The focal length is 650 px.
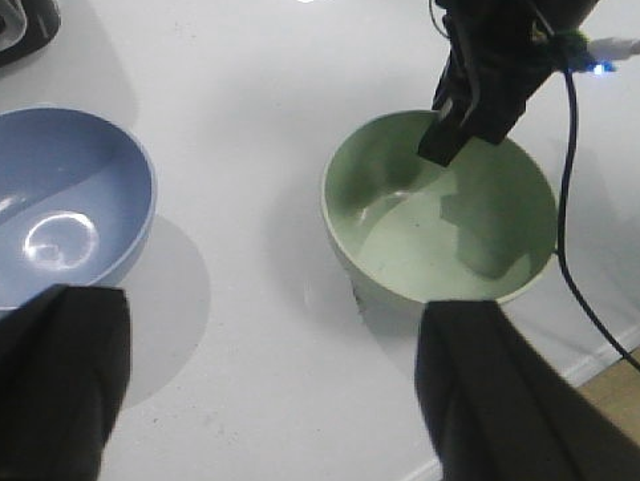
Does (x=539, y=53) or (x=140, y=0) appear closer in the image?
(x=539, y=53)

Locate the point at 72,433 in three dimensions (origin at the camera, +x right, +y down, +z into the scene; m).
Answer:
(-0.030, 0.023, 0.080)

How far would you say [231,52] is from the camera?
1.641 ft

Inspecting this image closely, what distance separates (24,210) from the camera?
402 mm

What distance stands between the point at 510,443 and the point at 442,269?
1.081ft

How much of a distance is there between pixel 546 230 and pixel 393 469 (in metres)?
0.151

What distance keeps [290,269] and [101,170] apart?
0.441 feet

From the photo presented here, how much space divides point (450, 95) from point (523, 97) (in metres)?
0.040

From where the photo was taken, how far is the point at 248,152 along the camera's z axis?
45.0 cm

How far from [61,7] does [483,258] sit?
385mm

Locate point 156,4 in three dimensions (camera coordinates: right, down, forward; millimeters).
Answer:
(-136, -196, 523)

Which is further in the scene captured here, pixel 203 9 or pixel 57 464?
pixel 203 9

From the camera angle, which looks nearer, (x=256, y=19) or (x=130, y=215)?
(x=130, y=215)

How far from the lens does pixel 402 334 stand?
387 millimetres

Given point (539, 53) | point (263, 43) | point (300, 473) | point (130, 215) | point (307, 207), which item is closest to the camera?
point (539, 53)

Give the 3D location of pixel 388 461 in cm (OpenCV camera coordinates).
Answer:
(3.5, 11.4, 35.2)

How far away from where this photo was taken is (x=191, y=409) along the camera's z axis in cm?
35.5

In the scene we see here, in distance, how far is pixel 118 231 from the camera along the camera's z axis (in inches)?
15.47

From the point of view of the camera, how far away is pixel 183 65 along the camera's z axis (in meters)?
0.489

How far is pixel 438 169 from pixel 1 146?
0.273 meters

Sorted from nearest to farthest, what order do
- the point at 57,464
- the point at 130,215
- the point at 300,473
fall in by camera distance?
the point at 57,464 → the point at 300,473 → the point at 130,215

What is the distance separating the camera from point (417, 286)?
1.313ft

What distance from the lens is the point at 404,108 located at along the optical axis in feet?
1.580
